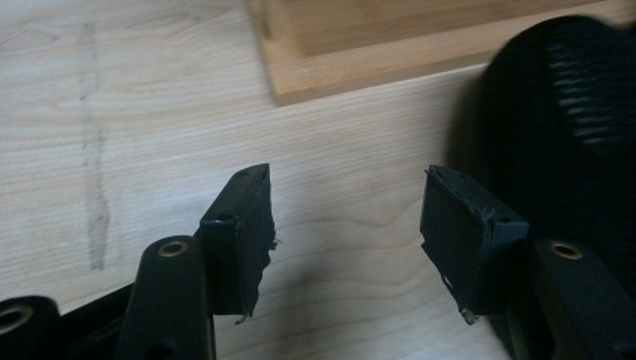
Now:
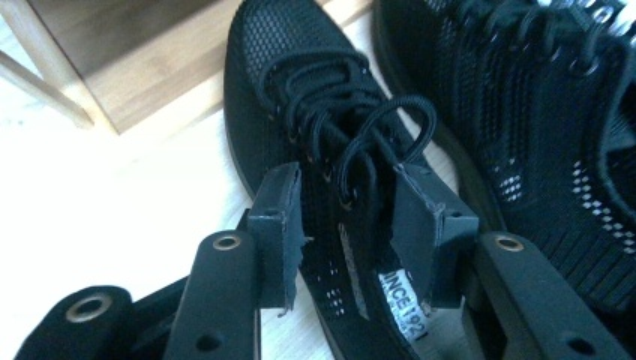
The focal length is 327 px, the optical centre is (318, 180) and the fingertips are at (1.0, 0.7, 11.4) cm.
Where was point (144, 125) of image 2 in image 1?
[335, 57]
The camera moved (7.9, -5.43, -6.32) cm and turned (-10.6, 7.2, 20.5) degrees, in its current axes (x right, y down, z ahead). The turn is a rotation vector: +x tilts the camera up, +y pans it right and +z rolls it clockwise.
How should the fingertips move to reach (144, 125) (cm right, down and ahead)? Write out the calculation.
In image 1: (335, 57)
Lens distortion: small
Corrected for the turn = (335, 57) rotated by (10.6, -7.2, -20.5) degrees = (234, -9)
Shift in y = -9 - 125 = -134 px
Pixels from centre = -9 - 180 = -189 px
Depth = (focal length × move down - pixels from centre × move ahead) / shift = (327 × (-5.43) - (-189) × (-6.32)) / (-134) = (-1775.61 - 1194.48) / (-134) = -2970.09 / (-134) = 22.2 cm
Right of the camera = (x - centre x) × depth / focal length = (144 - 318) × 22.2 / 327 = -11.8 cm
Down from the camera = (y - centre y) × depth / focal length = (125 - 180) × 22.2 / 327 = -3.7 cm
From the fingertips = (right, down, depth) - fingertips = (-11.8, -3.7, 22.2) - (1.0, 0.7, 11.4) = (-12.8, -4.4, 10.8) cm
Between the fingers? no
